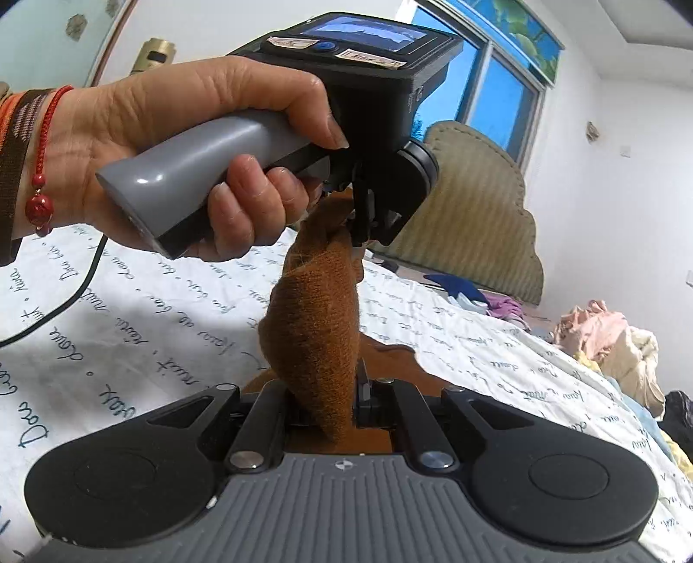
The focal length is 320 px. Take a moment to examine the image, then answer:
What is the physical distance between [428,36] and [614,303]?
229.2cm

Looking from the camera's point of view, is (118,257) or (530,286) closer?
(118,257)

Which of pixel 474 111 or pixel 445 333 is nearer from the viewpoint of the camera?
pixel 445 333

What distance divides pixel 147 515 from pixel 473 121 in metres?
1.92

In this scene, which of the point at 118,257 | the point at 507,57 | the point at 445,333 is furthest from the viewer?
the point at 507,57

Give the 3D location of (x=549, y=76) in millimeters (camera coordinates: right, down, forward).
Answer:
(1409, -1457, 1482)

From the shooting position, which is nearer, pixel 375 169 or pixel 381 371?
pixel 375 169

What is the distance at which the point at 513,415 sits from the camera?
0.07 metres

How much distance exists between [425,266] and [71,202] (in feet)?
5.20

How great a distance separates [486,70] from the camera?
1.36m

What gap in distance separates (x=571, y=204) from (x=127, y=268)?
265.0 centimetres

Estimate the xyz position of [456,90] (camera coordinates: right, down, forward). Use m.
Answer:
(0.609, -1.073, 1.408)

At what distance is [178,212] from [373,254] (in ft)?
4.44

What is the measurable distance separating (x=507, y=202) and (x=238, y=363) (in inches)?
71.63

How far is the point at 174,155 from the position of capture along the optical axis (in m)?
0.09

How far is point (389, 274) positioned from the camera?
72.1cm

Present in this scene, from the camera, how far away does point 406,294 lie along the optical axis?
26.19 inches

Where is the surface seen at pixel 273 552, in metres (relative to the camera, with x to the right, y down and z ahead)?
(-0.010, 0.038, 0.034)

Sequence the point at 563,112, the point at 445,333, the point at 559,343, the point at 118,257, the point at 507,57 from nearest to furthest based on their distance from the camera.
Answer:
the point at 118,257, the point at 445,333, the point at 559,343, the point at 507,57, the point at 563,112

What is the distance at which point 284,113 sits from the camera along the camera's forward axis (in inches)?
4.51

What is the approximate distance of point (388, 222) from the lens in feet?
0.66

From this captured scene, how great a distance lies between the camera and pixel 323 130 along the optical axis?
0.388ft

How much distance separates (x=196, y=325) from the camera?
0.30m
